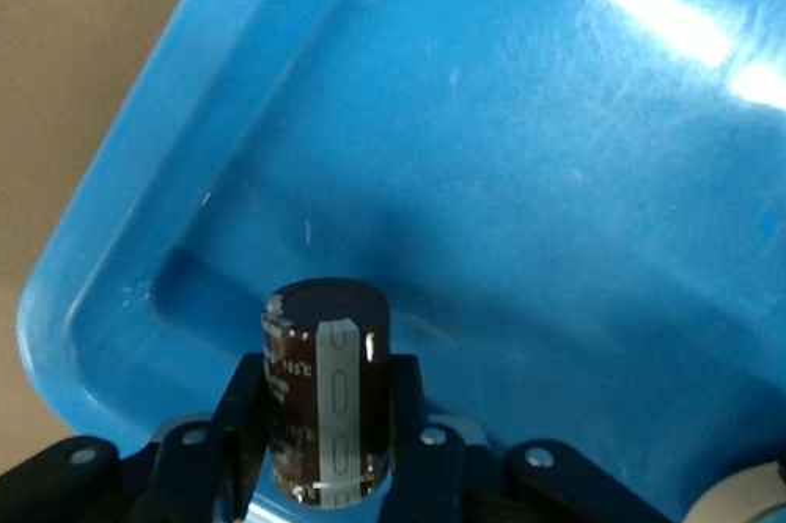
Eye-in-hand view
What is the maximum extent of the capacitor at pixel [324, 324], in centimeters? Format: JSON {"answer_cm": 5.2}
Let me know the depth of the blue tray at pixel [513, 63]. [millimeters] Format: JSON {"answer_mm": 146}
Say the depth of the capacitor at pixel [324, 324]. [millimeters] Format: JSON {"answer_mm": 133}
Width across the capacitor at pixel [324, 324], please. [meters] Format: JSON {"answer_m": 0.027}
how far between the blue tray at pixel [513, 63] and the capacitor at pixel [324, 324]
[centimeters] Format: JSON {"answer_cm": 7.5}
